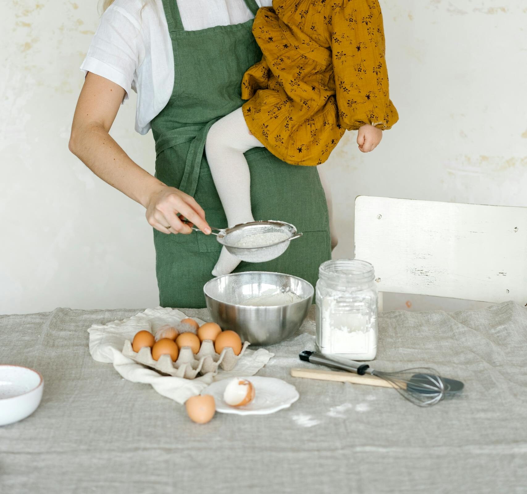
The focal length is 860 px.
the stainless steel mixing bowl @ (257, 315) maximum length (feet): 0.6
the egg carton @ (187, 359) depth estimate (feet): 4.7
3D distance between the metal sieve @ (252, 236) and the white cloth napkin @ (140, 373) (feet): 1.2
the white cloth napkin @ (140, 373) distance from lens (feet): 4.6
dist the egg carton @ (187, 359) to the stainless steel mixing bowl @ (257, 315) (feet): 0.5
